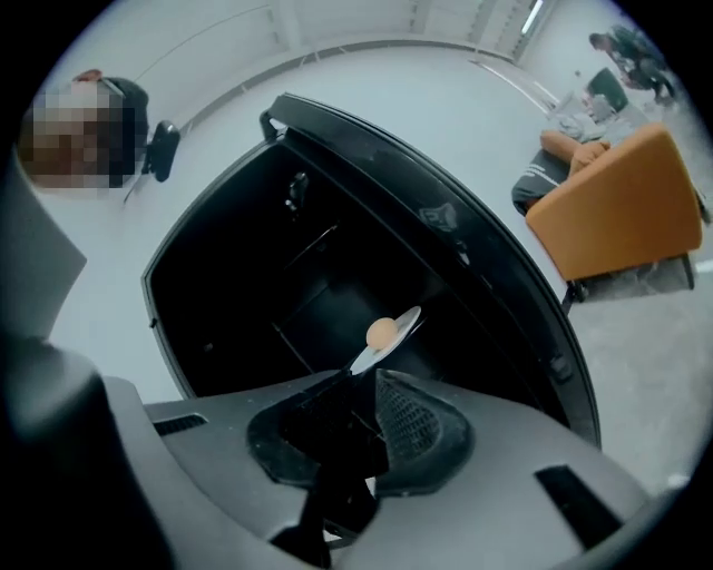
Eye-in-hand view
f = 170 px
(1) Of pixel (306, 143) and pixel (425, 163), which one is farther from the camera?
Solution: Pixel (306, 143).
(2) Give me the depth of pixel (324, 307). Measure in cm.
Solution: ~49 cm.
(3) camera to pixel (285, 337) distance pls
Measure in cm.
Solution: ~49 cm.
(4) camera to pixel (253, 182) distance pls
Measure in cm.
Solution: ~24 cm.
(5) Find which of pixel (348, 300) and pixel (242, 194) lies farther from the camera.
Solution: Pixel (348, 300).
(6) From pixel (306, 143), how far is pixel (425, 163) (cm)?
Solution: ~19 cm.
